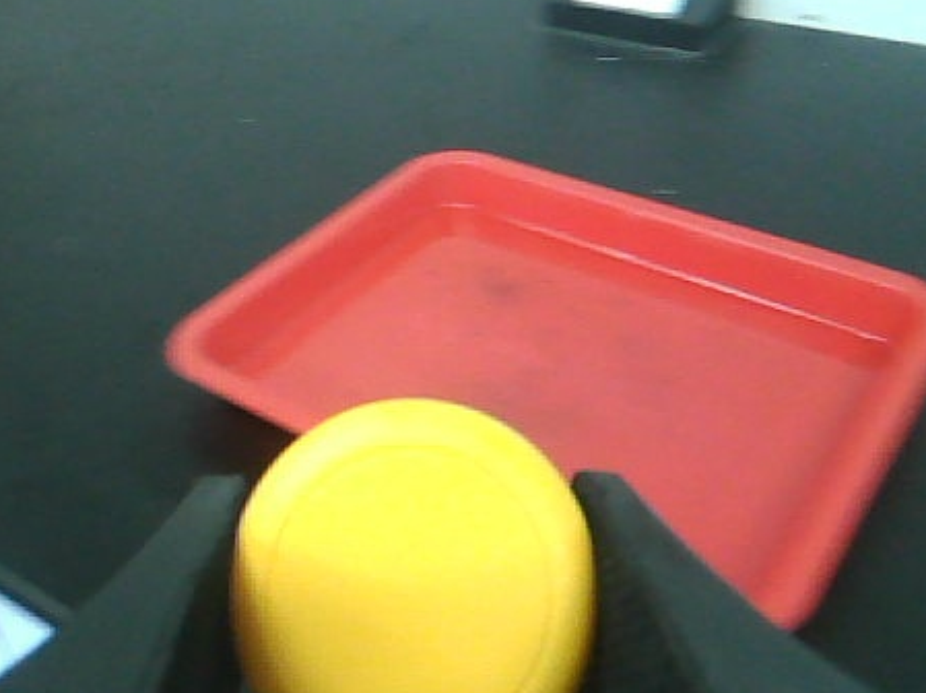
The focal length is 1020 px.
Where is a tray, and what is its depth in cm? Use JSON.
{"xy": [741, 370], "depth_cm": 52.8}
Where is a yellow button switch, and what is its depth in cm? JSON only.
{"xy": [415, 609], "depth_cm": 10.2}
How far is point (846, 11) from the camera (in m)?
0.86
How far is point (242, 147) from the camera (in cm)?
77.2
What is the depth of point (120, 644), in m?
0.08
